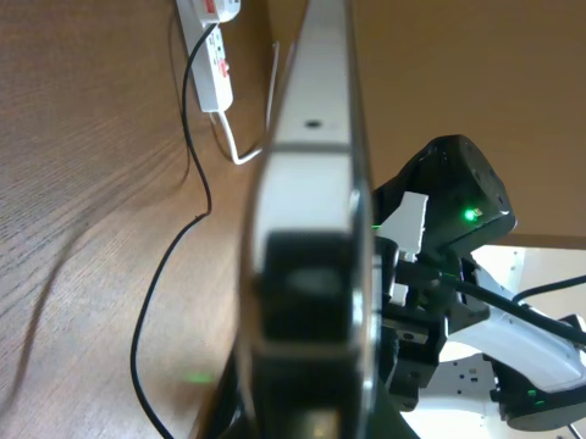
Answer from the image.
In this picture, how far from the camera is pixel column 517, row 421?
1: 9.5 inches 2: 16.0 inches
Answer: 2: 16.0 inches
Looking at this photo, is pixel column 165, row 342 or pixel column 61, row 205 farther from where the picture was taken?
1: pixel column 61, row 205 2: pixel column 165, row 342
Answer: 2: pixel column 165, row 342
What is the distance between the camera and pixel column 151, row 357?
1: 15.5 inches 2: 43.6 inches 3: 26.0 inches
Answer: 1: 15.5 inches
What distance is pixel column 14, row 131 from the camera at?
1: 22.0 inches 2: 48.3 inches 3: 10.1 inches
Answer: 3: 10.1 inches
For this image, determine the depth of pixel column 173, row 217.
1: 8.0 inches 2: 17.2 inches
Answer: 2: 17.2 inches
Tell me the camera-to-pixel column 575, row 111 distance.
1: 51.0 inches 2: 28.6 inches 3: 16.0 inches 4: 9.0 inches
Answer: 2: 28.6 inches
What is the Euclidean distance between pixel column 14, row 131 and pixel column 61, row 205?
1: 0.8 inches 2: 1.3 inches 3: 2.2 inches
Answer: 3: 2.2 inches
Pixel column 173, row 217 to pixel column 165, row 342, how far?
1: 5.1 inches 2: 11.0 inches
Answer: 1: 5.1 inches
